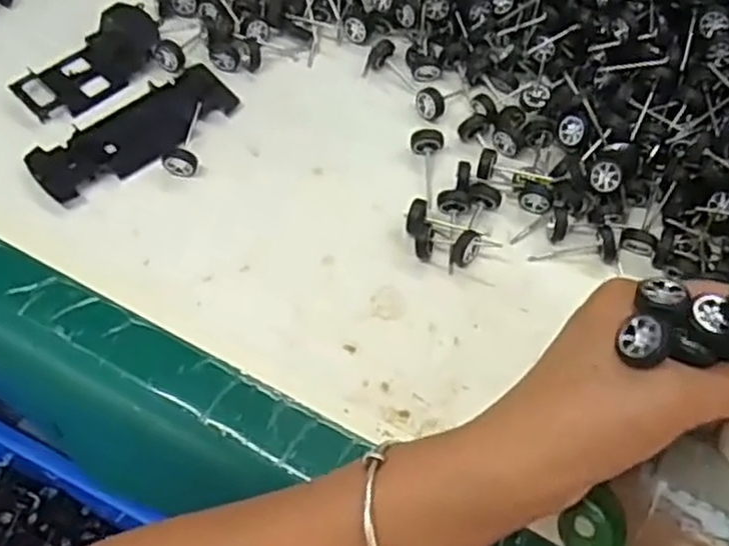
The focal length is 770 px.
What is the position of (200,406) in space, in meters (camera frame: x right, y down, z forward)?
(-0.082, 0.067, 0.391)

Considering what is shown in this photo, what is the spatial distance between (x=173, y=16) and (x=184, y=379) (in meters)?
0.26

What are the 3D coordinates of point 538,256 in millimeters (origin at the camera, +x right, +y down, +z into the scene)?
(99, -9, 435)

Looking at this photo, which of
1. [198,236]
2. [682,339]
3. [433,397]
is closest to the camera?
[682,339]

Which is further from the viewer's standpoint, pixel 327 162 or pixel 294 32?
pixel 294 32

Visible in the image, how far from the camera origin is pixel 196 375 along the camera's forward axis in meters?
0.40

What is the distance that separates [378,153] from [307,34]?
0.11 meters

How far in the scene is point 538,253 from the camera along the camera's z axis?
1.430 feet

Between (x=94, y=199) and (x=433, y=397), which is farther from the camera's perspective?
(x=94, y=199)

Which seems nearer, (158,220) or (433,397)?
(433,397)

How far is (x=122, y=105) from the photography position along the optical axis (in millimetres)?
489

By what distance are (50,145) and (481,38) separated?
0.893 feet

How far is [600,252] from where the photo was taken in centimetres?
42.8

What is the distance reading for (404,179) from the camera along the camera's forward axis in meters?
0.46

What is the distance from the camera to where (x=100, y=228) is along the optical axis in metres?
0.44

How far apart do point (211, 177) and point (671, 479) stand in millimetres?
299

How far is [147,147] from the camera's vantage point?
470 millimetres

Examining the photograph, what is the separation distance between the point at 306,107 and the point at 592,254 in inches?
7.85

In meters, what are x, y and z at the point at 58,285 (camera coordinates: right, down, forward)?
(-0.165, 0.007, 0.424)

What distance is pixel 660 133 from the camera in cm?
43.9

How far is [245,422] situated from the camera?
38.5 centimetres

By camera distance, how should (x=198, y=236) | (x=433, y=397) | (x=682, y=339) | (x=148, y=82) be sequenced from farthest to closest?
1. (x=148, y=82)
2. (x=198, y=236)
3. (x=433, y=397)
4. (x=682, y=339)

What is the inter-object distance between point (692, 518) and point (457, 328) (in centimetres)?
14.6
